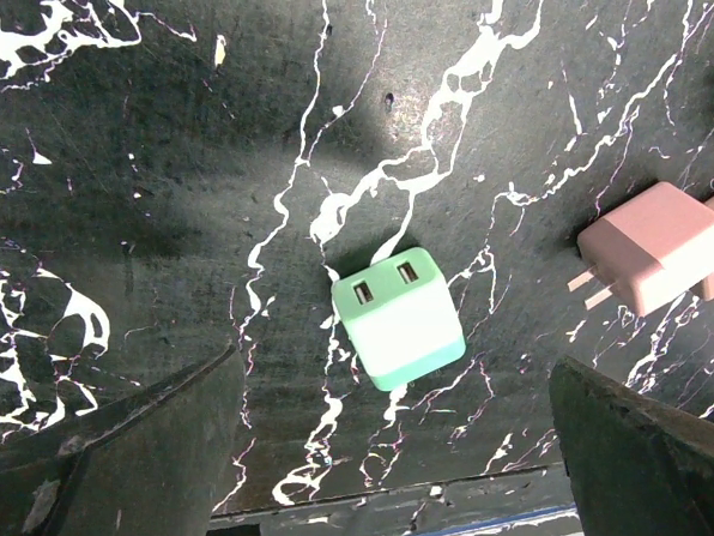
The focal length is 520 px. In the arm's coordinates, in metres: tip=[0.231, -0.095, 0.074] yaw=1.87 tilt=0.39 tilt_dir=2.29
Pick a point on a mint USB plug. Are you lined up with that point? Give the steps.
Mint USB plug: pixel (393, 305)
Going straight down, the gripper lands at: (338, 243)
Gap right in the image ≈ 0.013 m
Gap up in the image ≈ -0.013 m
Image right, in the arm's axes = (cos(yaw), sin(yaw)) = (cos(1.87), sin(1.87)) = (-0.295, 0.956)
Image up, in the arm's axes = (-sin(yaw), cos(yaw)) = (-0.956, -0.295)
Move = gap right * image right + gap up * image up = 0.013 * (-0.295, 0.956) + (-0.013) * (-0.956, -0.295) = (0.009, 0.016) m
Target = tip + move = (0.231, -0.095) + (0.009, 0.016) = (0.240, -0.079) m
Distance to move = sqrt(0.009^2 + 0.016^2) = 0.018 m
Lined up (within 0.02 m)? 0.018 < 0.02, so yes
